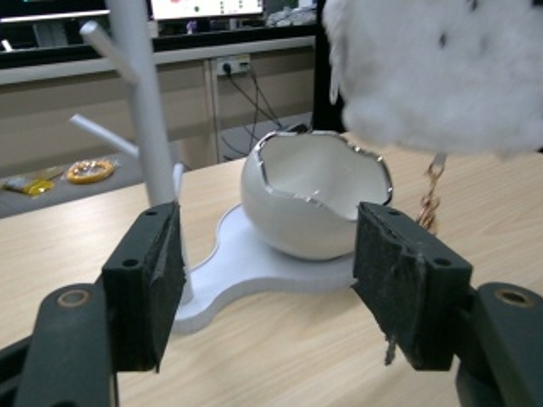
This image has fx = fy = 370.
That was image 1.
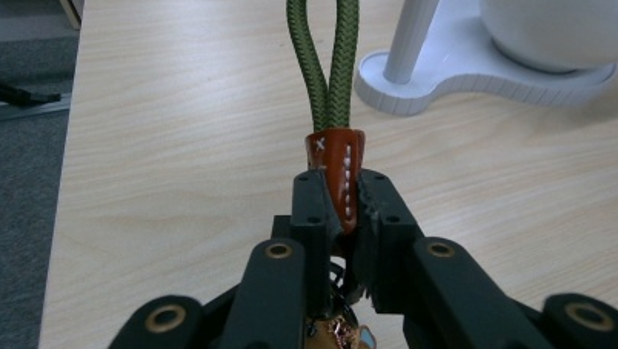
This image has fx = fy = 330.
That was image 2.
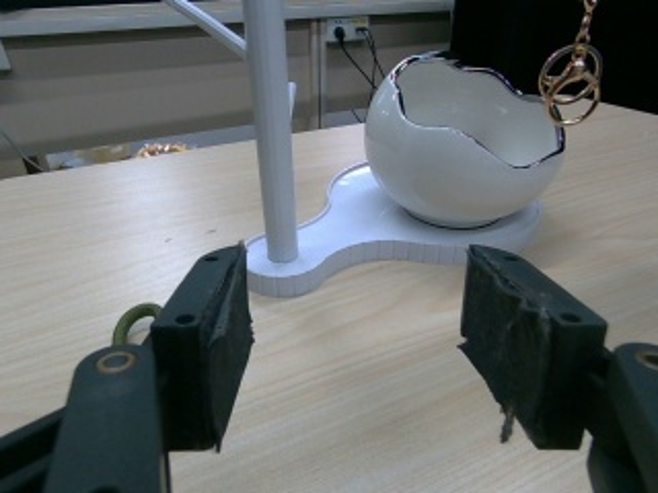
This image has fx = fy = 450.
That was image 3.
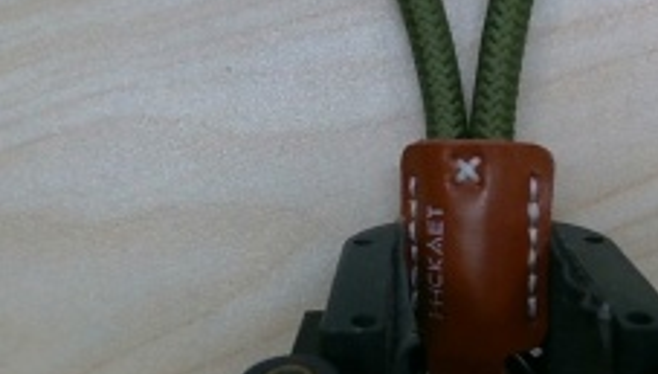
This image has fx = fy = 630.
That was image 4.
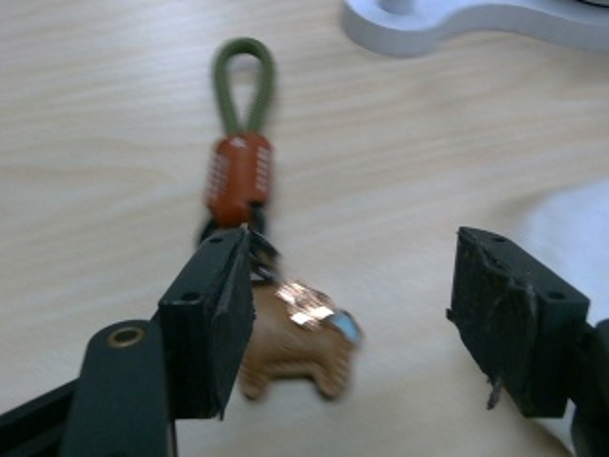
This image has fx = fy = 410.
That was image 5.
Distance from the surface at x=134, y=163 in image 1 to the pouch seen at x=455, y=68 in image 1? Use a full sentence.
Between the pouch seen at x=455, y=68 in image 1 and the surface at x=134, y=163 in image 1, the distance is 238.6 cm.
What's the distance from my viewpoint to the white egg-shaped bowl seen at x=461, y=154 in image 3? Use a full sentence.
Measured from the camera, the white egg-shaped bowl seen at x=461, y=154 in image 3 is 26.2 cm away.
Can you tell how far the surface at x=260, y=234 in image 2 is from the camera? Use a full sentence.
By my estimate, the surface at x=260, y=234 in image 2 is 17.1 cm from the camera.
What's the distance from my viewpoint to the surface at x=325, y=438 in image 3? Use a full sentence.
Measured from the camera, the surface at x=325, y=438 in image 3 is 19.1 cm away.
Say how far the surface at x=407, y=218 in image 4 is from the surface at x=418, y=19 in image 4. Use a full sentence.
The surface at x=418, y=19 in image 4 lies at a distance from the surface at x=407, y=218 in image 4 of about 3.8 cm.
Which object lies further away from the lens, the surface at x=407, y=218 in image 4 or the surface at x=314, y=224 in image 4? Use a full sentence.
Of the surface at x=407, y=218 in image 4 and the surface at x=314, y=224 in image 4, the one farther from the camera is the surface at x=314, y=224 in image 4.
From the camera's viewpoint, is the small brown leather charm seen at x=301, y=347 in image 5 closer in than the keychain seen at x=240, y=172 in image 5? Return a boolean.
true
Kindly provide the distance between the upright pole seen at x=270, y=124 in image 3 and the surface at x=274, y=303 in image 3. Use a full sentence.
The straight-line distance between the upright pole seen at x=270, y=124 in image 3 and the surface at x=274, y=303 in image 3 is 10.5 cm.
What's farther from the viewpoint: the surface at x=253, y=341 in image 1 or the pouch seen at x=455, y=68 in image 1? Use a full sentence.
Comparing the pouch seen at x=455, y=68 in image 1 and the surface at x=253, y=341 in image 1, the more distant object is the surface at x=253, y=341 in image 1.
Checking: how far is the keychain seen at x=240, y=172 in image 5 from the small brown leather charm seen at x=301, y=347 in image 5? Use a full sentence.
The Euclidean distance from the keychain seen at x=240, y=172 in image 5 to the small brown leather charm seen at x=301, y=347 in image 5 measures 7.1 cm.
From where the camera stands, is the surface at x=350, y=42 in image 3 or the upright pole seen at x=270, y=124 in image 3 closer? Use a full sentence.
Out of the surface at x=350, y=42 in image 3 and the upright pole seen at x=270, y=124 in image 3, closest to the camera is the upright pole seen at x=270, y=124 in image 3.
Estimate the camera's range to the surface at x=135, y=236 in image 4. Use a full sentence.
The camera sees the surface at x=135, y=236 in image 4 at a depth of 12.2 cm.
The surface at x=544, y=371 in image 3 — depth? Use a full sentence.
The surface at x=544, y=371 in image 3 sits 7.3 cm from the camera.
